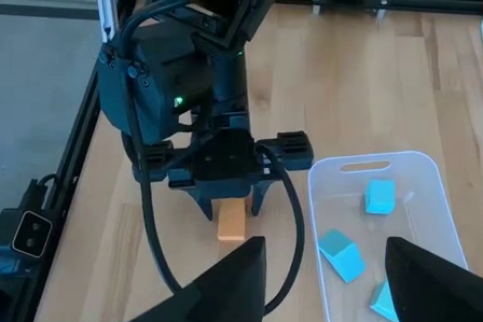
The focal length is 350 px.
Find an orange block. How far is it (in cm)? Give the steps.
Pixel: (231, 213)
Edges: (218, 219), (245, 219)
Size in the image = 245 − 218 = 27 px
True size ≈ 3.2 cm
Distance = focal length × true size / size in the image = 350 × 3.2 / 27 = 41.5 cm
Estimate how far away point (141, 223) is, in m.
0.42
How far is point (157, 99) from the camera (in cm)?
23.6
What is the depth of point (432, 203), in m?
0.40
